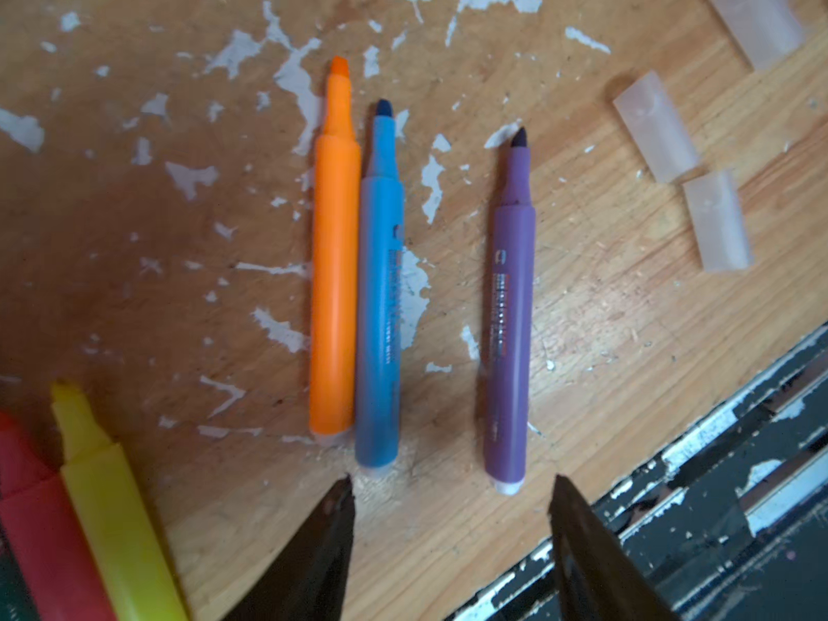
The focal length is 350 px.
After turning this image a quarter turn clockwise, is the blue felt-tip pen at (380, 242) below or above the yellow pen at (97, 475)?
below
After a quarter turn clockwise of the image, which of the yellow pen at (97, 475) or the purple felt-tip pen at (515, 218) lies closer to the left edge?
the yellow pen
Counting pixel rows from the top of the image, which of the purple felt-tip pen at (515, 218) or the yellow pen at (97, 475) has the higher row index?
the yellow pen
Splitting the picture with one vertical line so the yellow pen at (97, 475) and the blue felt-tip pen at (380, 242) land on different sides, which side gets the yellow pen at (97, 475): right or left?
left
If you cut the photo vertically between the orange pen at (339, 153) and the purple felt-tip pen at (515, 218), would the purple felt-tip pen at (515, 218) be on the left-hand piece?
no
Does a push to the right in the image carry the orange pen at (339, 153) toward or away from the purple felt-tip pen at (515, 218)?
toward
